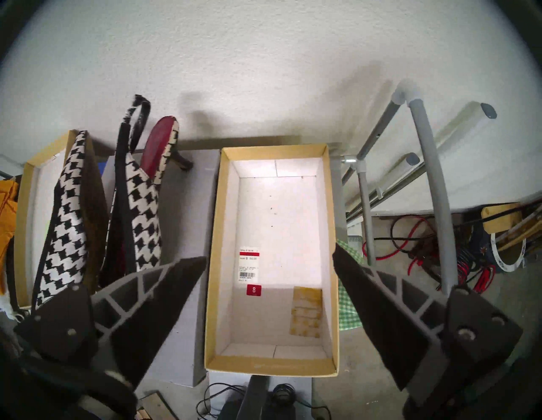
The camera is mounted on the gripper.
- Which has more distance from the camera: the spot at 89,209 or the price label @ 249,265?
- the price label @ 249,265
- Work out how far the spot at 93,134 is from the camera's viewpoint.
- 32.0cm
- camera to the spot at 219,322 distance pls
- 24.7cm
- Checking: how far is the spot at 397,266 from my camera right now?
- 110.5cm
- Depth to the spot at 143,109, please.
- 18.6cm
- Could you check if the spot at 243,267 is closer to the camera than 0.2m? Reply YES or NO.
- NO
